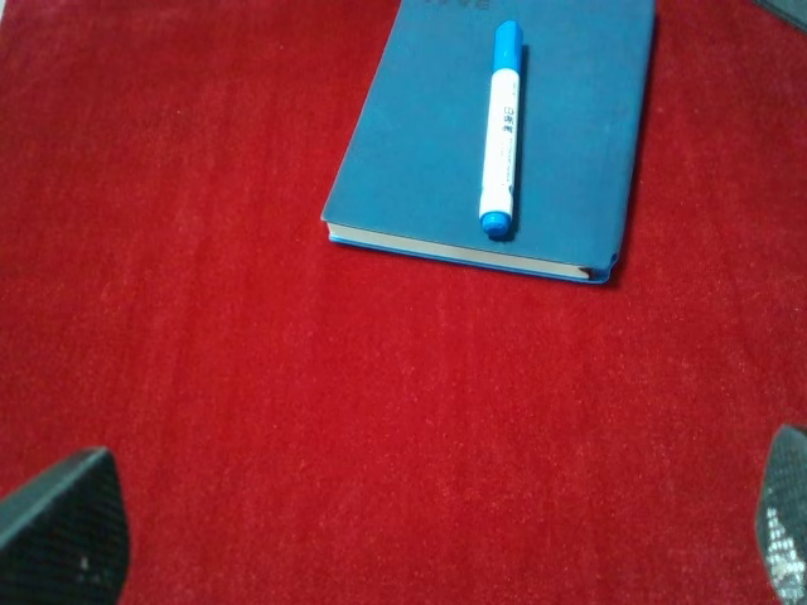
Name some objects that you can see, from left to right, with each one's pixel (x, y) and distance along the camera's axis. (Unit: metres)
blue notebook: [407, 182]; 0.417 m
blue and white marker: [496, 204]; 0.385 m

